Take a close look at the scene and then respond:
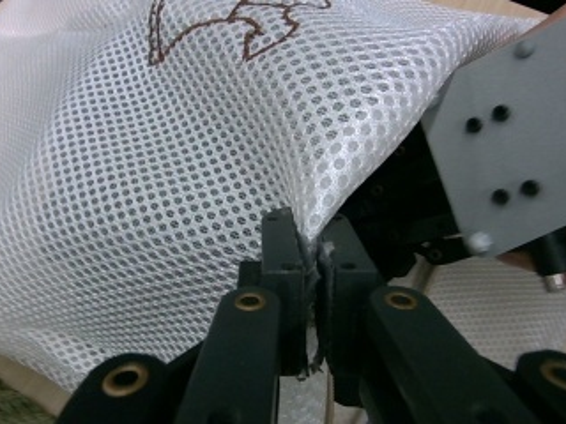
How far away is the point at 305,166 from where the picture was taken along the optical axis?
0.320 ft

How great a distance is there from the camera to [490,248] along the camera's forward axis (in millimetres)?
127

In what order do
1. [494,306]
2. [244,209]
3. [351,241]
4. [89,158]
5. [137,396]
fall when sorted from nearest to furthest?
[137,396] < [351,241] < [244,209] < [89,158] < [494,306]

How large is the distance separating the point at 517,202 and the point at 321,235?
2.78 inches

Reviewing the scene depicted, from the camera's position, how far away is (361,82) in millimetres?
97

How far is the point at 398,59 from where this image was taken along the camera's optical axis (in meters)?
0.098

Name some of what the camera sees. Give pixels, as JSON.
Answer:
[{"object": "mesh bag", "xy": [117, 177]}]

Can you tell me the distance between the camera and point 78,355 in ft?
0.551

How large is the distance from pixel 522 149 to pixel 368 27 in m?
0.060

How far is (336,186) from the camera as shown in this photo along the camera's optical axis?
9.5 centimetres

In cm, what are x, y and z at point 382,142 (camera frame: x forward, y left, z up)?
(9.7, -2.5, 1.8)

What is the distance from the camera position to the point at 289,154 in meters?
0.103

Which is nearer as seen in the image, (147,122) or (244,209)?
(244,209)

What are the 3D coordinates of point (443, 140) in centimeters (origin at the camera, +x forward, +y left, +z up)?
(10.9, -4.5, 2.0)

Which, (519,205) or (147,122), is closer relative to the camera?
(519,205)

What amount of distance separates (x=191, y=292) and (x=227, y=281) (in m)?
0.018

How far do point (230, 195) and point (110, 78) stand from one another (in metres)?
0.091

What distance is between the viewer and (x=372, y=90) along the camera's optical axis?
0.314 ft
